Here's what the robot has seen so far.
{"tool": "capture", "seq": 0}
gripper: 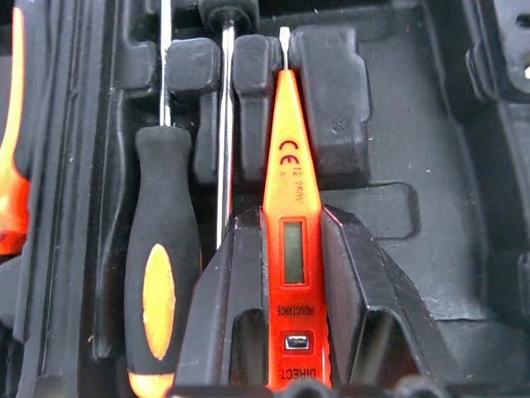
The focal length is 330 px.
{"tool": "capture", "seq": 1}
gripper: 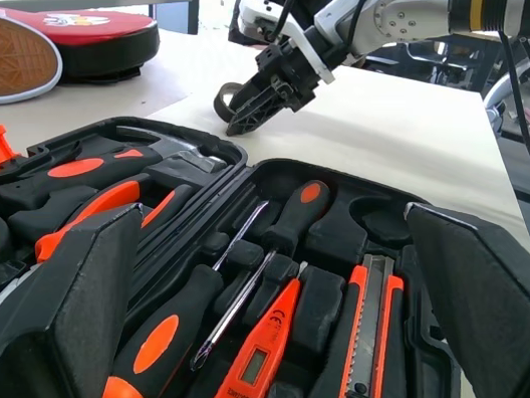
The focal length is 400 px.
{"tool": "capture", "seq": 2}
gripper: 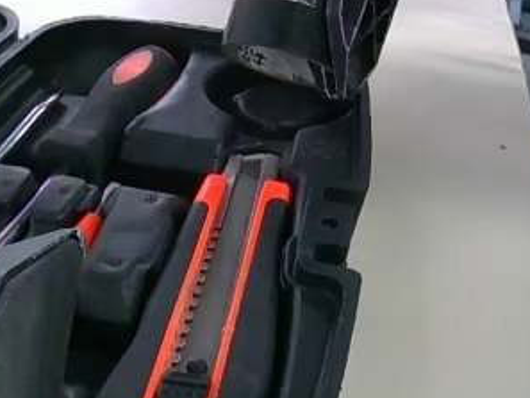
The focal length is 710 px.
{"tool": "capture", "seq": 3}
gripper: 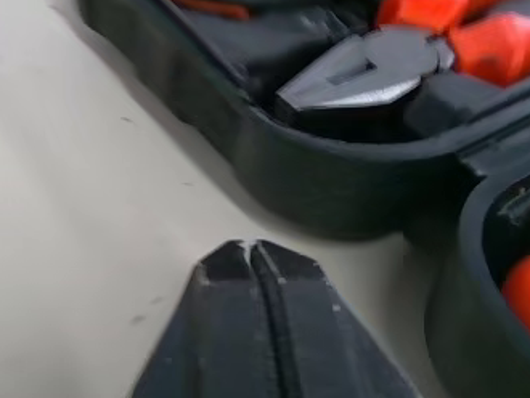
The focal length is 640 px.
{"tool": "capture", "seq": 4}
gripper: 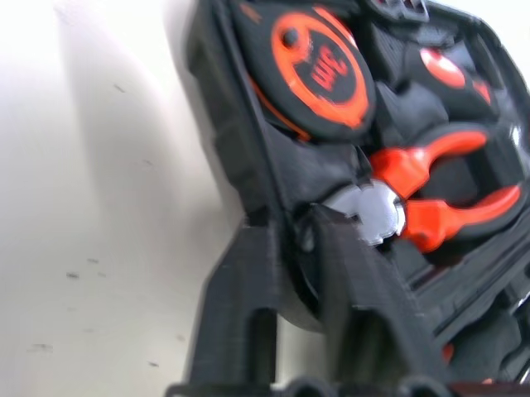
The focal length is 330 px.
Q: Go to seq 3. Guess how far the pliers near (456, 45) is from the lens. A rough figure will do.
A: It's about 17 cm away.
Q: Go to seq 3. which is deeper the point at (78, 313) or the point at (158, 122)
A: That's the point at (158, 122).
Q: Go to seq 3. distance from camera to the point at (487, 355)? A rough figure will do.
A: 11 cm, roughly.
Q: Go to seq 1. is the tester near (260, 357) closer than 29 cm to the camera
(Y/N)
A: Y
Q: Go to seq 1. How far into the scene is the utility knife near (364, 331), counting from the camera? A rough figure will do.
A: 19 cm.
